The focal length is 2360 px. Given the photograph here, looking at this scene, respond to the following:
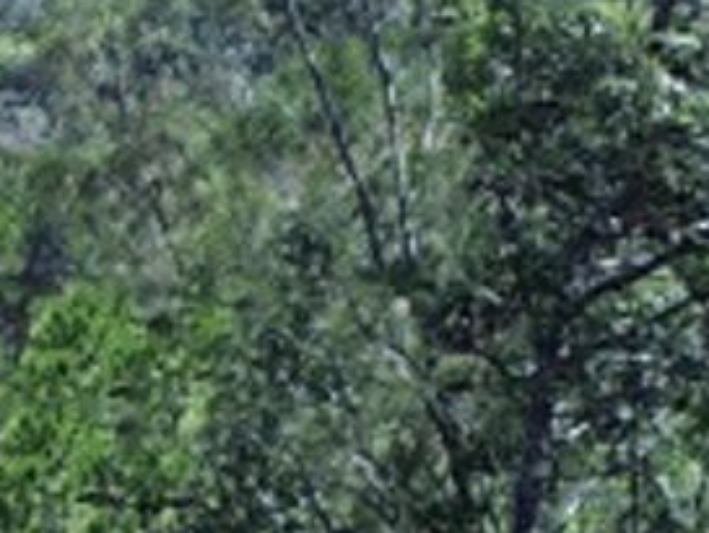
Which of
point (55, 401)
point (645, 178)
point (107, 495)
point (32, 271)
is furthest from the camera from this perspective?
point (32, 271)

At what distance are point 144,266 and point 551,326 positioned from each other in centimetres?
563

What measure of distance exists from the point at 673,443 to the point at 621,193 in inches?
55.7

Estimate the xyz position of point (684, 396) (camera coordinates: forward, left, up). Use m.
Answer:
(11.27, -1.57, -0.62)

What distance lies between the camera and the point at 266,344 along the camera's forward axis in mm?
12372

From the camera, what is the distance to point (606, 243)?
11286 millimetres

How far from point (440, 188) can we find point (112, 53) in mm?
5689

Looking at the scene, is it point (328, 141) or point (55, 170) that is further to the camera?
point (55, 170)

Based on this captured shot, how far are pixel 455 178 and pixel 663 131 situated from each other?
5.24 feet

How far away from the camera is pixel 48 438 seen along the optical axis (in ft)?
50.4

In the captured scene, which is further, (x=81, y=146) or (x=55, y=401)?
(x=81, y=146)

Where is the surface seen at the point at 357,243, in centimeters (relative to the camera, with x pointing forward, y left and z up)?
(1255, -1, 12)

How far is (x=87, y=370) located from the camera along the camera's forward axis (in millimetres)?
15923

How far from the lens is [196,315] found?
13.4m

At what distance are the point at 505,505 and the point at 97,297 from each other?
480 cm

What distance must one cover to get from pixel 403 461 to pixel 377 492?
0.21m

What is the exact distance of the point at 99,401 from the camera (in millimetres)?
15597

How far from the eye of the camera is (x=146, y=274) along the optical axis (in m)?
16.3

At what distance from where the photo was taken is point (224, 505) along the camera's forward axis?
12367 millimetres

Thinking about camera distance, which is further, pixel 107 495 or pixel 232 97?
pixel 232 97

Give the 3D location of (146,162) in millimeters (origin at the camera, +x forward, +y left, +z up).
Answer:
(16643, 1462, 730)

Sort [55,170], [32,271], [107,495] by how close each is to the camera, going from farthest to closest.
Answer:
[32,271] > [55,170] > [107,495]

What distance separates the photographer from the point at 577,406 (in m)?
11.5
